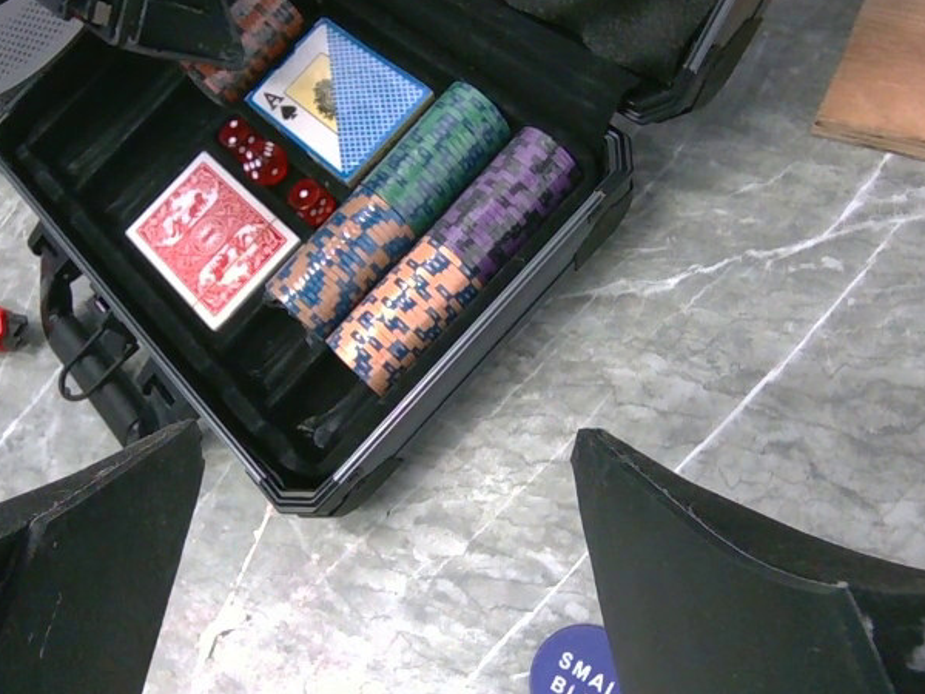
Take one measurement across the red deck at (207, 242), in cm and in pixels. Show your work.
True span ≈ 6.5 cm
Edge pixels: (169, 283), (253, 195)
Span in the image = sqrt((253 - 169)^2 + (283 - 195)^2) = 122 px
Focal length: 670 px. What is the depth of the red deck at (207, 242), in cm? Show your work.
Depth = focal length * true span / span in the image = 670 * 6.5 / 122 = 35.7 cm
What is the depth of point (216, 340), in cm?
34.1
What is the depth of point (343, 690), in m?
0.30
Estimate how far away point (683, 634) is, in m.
0.09
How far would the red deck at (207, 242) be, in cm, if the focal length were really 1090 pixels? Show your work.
Depth = focal length * true span / span in the image = 1090 * 6.5 / 122 = 58.1 cm
